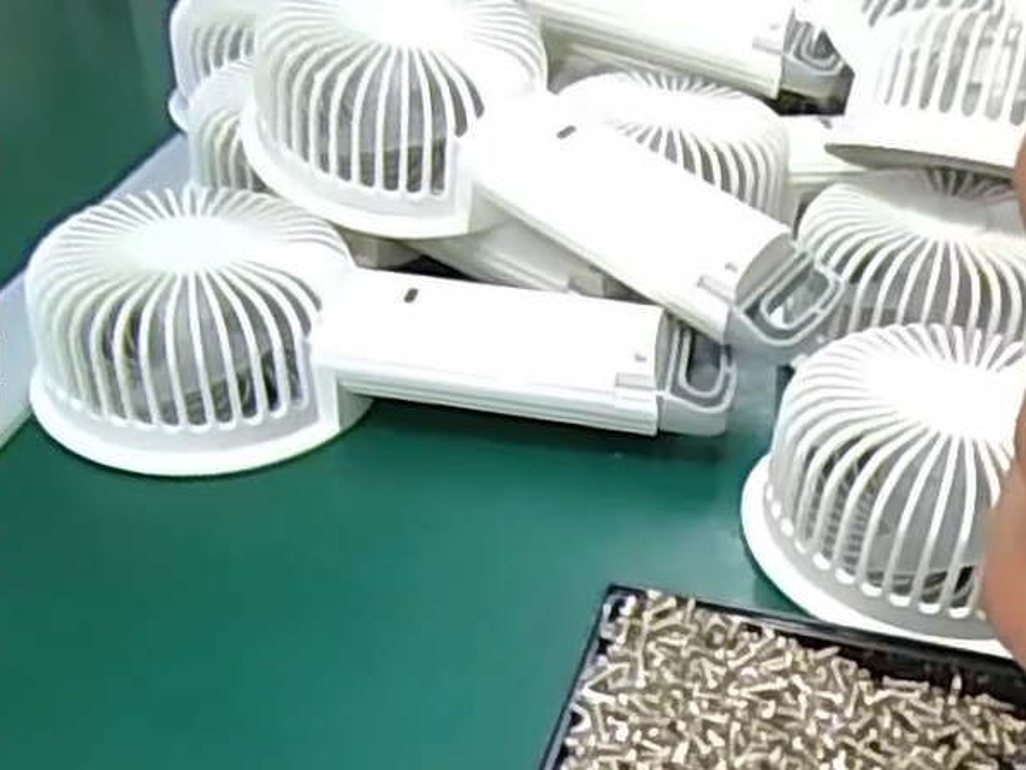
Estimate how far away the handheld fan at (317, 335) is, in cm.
32.0
